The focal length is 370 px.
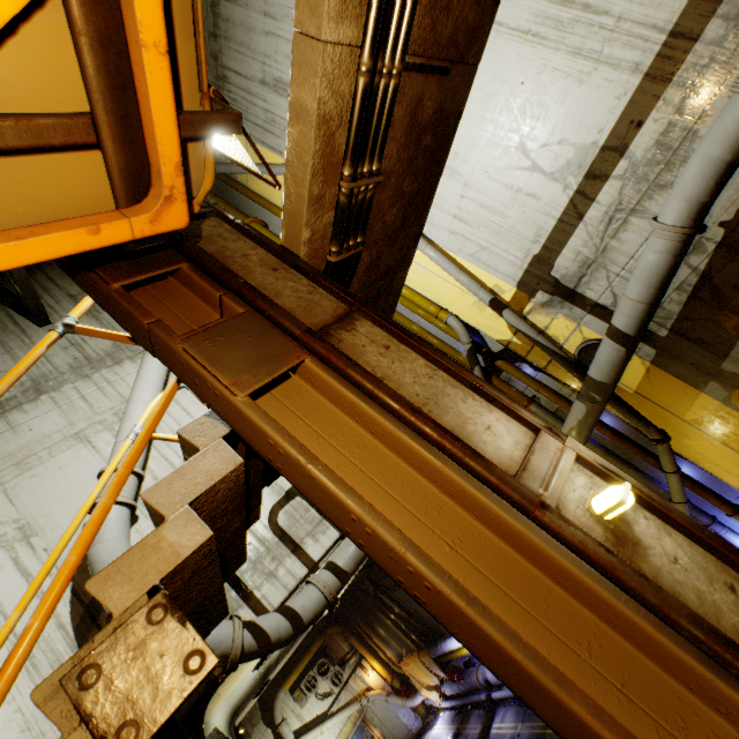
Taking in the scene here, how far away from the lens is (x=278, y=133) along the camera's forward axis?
965 cm

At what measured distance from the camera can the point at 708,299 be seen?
19.6ft

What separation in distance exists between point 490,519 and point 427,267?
7872mm

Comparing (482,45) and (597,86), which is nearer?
(482,45)

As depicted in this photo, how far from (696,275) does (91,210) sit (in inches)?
307

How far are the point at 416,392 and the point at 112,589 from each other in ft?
5.91

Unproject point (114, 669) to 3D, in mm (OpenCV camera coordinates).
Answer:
(-1087, 1280, 1578)

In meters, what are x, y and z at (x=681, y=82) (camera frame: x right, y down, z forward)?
(4.28, -3.93, 5.06)

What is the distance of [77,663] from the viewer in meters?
1.57

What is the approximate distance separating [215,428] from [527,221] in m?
6.89

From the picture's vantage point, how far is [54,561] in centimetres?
328

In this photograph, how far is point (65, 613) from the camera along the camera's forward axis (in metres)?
5.32

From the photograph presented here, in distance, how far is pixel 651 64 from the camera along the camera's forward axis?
515 cm

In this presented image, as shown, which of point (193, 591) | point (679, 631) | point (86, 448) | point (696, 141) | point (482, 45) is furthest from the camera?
point (86, 448)

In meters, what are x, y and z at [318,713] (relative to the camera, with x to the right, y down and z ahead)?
(-2.59, 17.29, 18.59)

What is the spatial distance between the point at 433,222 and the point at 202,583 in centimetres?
786

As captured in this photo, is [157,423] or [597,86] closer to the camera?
[157,423]

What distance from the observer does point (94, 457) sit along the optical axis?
23.2 ft

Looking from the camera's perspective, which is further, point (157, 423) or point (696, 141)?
point (696, 141)

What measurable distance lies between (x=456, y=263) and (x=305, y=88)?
21.9 ft

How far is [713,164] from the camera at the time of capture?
441cm

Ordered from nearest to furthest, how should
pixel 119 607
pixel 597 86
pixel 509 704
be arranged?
pixel 119 607, pixel 597 86, pixel 509 704

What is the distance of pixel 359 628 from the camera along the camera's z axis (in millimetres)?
20438
